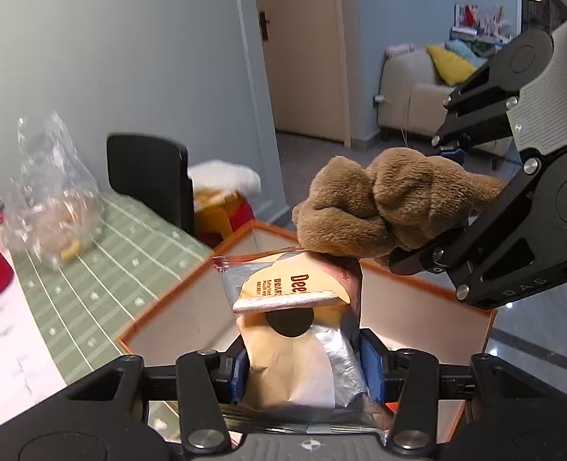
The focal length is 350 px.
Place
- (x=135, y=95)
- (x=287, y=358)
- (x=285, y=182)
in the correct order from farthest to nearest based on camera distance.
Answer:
1. (x=285, y=182)
2. (x=135, y=95)
3. (x=287, y=358)

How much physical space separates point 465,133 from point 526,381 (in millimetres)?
140

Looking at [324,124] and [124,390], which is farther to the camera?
[324,124]

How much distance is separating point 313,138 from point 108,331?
2501 mm

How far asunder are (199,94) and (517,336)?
59.31 inches

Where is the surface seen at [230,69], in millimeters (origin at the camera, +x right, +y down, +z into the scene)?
(-214, -632, 1268)

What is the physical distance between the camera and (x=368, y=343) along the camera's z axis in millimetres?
121

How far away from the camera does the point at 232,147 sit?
4.624 ft

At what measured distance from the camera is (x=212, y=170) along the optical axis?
1.093 m

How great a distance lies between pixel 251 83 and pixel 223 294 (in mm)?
1192

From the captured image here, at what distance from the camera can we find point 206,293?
1.243ft

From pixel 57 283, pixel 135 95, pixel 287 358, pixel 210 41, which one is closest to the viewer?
pixel 287 358

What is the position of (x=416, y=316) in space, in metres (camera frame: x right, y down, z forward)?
(0.133, 0.086, 0.328)

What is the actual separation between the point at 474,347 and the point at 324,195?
0.770 ft

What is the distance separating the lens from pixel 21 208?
59.2cm

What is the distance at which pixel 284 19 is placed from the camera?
88.35 inches

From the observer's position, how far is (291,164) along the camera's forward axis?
7.844 feet

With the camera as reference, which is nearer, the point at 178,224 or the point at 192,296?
the point at 192,296

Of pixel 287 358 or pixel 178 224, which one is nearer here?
pixel 287 358

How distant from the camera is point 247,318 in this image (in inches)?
5.06

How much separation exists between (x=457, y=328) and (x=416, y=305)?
4.8 centimetres

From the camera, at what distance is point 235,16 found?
117.9 centimetres

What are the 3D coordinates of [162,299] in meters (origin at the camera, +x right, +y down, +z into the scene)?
(-0.121, 0.067, 0.331)
